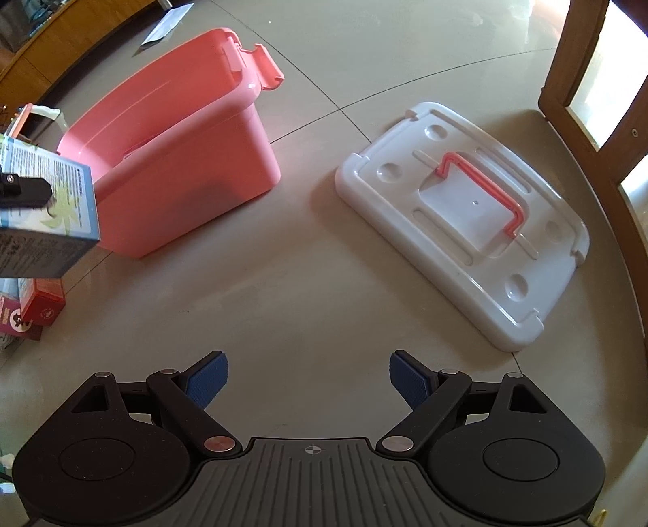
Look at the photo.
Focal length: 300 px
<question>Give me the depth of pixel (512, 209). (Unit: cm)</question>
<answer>23.0 centimetres</answer>
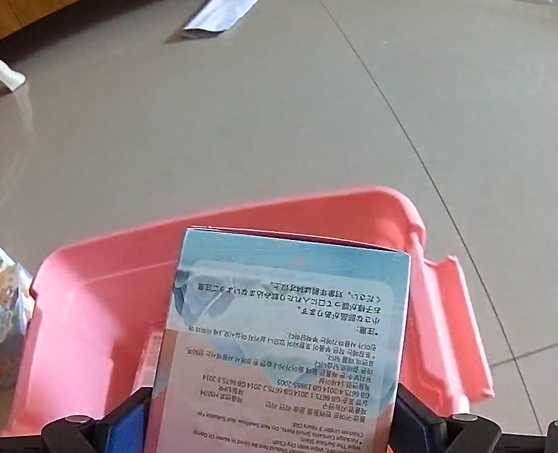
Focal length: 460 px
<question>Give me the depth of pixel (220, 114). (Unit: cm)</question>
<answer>65.9 centimetres</answer>
